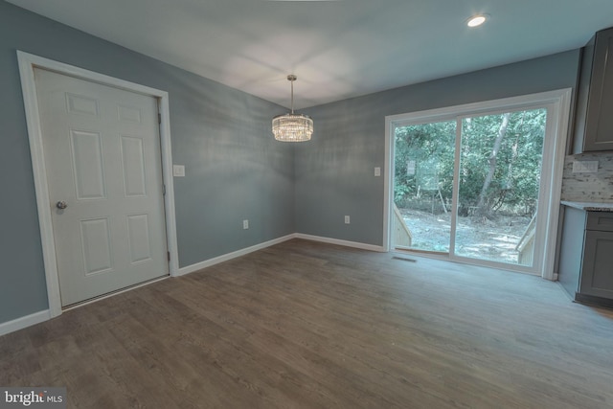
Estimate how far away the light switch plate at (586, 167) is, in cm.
233.4
